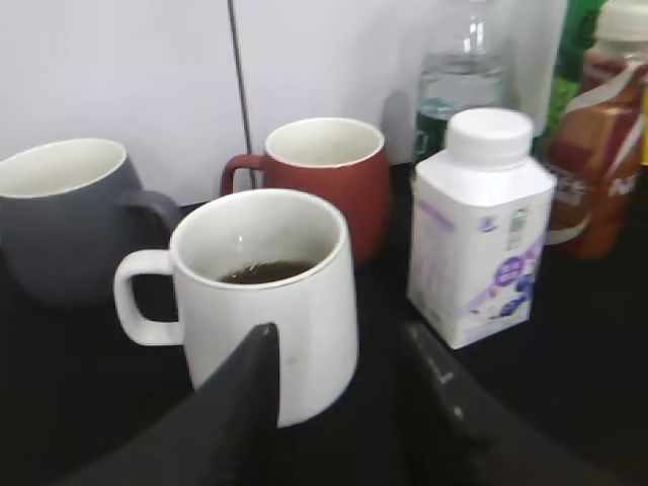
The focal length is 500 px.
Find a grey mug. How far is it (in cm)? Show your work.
Location: (66, 217)
Endpoints: (10, 272), (131, 162)
Apparent size = sqrt((131 - 10)^2 + (272 - 162)^2) = 164 px
True size ≈ 9.4 cm
Distance = focal length * true size / apparent size = 500 * 9.4 / 164 = 28.7 cm
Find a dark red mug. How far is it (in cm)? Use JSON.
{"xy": [329, 172], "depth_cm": 28.4}
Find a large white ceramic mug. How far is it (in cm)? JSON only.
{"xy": [268, 298], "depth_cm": 19.4}
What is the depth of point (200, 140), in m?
0.39
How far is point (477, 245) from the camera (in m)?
0.24
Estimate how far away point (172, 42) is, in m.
0.34
